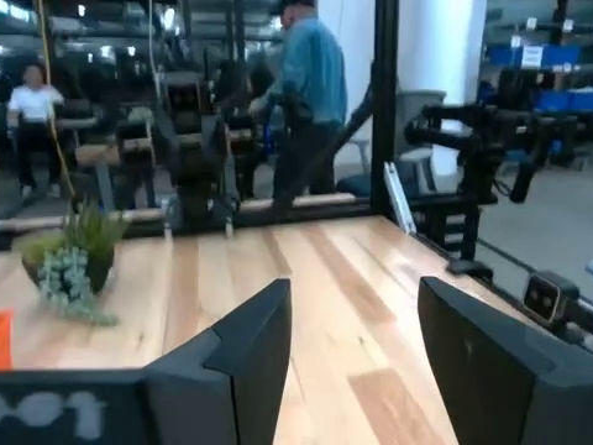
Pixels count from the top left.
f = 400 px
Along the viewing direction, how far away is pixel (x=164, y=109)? 56.8 centimeters
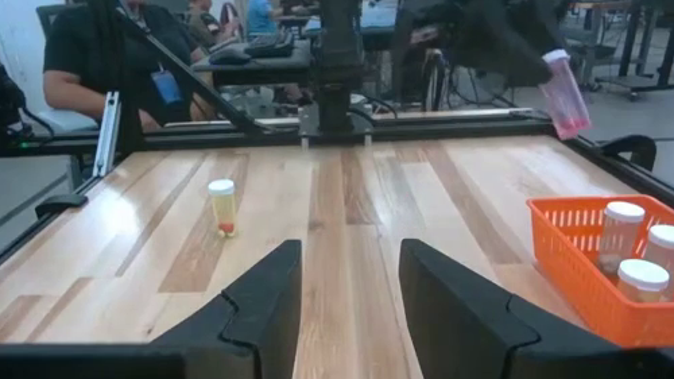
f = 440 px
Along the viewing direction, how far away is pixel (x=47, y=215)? 53.8 centimeters
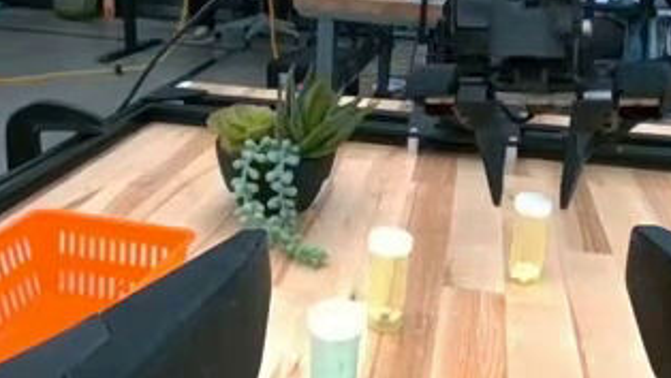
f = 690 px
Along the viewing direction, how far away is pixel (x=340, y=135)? 57.2 centimeters
